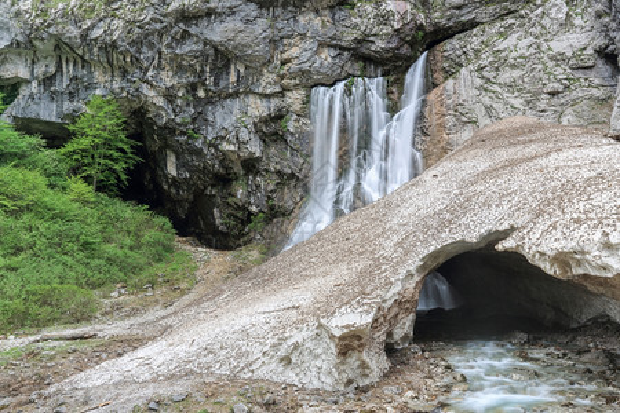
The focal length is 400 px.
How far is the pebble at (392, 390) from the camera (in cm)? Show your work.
Edges: (383, 390), (402, 390)
Physical size ≈ 28.6 cm
Size in the image = 402 - 383 = 19 px
Distance from the camera = focal length · physical size / size in the image = 400 · 28.6 / 19 = 602.1 cm
